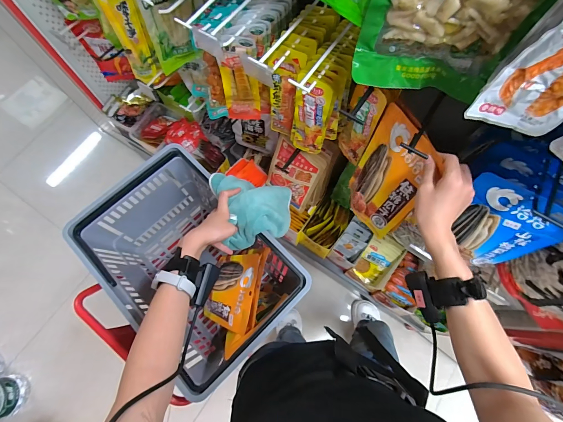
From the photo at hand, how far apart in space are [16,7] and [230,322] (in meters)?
1.15

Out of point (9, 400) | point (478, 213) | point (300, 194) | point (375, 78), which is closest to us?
point (375, 78)

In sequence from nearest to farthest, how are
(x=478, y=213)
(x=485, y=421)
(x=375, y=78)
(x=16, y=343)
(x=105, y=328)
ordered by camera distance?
1. (x=485, y=421)
2. (x=375, y=78)
3. (x=478, y=213)
4. (x=105, y=328)
5. (x=16, y=343)

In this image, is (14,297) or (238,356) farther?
(14,297)

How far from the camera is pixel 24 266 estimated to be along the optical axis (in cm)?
149.4

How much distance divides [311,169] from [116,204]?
1.618ft

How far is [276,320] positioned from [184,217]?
41.6 cm

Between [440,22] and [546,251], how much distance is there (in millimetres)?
457

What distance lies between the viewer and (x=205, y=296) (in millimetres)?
469

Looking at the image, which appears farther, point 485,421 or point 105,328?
point 105,328

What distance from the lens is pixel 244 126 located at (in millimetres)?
975

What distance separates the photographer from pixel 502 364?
32.6 cm

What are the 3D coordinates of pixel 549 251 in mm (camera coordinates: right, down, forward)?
(479, 72, 526)

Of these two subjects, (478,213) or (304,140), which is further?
(304,140)

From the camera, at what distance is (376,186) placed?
542 millimetres

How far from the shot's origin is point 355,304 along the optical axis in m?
1.32

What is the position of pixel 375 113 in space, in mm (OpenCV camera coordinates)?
(164, -172, 516)

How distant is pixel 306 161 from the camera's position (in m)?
0.83

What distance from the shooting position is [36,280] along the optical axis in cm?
149.0

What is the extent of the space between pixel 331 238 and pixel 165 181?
1.938 feet

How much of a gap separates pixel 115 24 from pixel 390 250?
3.395ft

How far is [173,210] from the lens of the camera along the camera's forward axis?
767mm

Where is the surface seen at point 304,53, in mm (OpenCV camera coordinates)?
(42, -283, 528)
